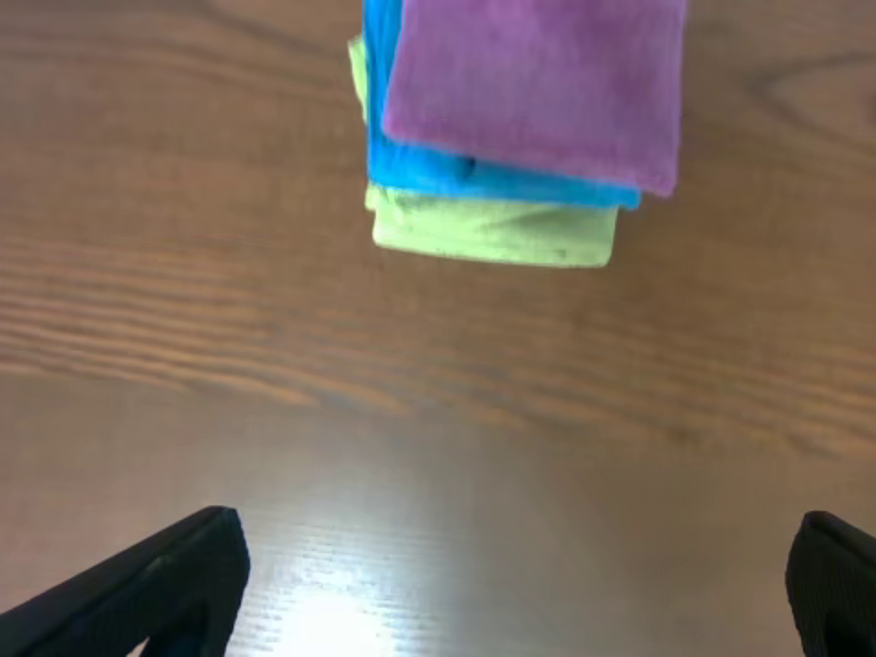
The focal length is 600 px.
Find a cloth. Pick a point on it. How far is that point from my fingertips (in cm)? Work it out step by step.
Where the fingertips would meet: at (506, 539), depth ~ 9.5 cm
Cloth: at (537, 81), depth ~ 29.3 cm
Ahead = object depth - fingertip depth = 29.3 - 9.5 = 19.8 cm
Right of the fingertips ~ 1.3 cm
Down from the fingertips ~ -15.7 cm
Total distance = sqrt(ahead**2 + right**2 + down**2) = sqrt(19.8**2 + 1.3**2 + (-15.7)**2) = 25.3 cm
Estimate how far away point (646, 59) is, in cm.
30.1
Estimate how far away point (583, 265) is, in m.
0.375
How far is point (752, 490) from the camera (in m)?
0.382
